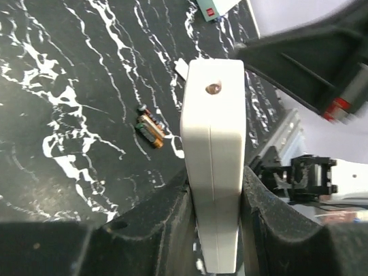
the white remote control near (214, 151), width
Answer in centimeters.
1.9 cm
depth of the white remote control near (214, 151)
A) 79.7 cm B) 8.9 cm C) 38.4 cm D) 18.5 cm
B
